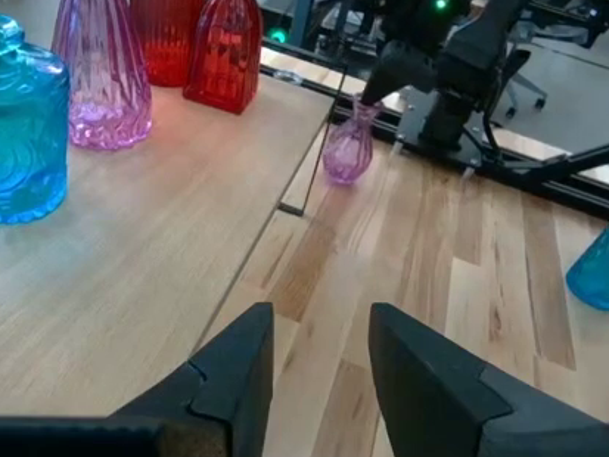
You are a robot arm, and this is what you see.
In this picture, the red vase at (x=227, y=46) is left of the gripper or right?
left
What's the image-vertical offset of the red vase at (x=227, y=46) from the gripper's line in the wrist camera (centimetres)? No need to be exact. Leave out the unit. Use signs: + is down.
-7
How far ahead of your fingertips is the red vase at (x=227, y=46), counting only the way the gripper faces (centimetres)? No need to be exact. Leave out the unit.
29
